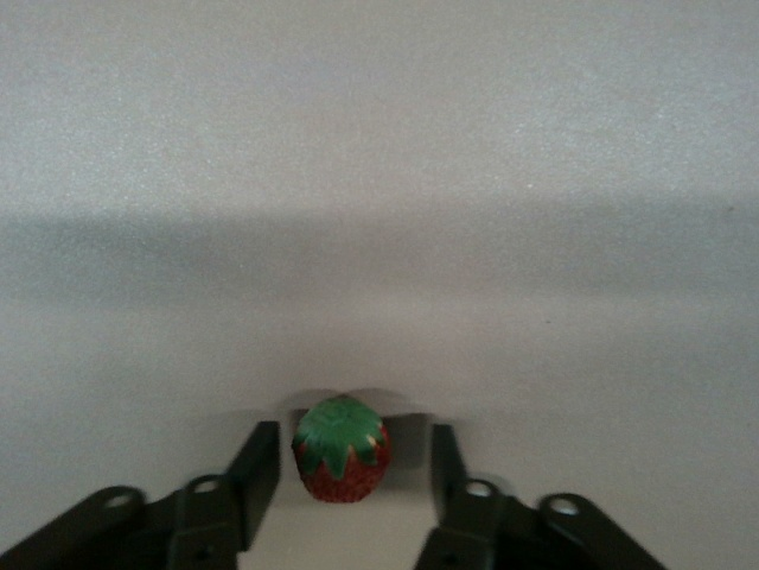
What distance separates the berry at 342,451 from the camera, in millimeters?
Its depth is about 137 mm.
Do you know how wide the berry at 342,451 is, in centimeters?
Close to 3.0 cm.
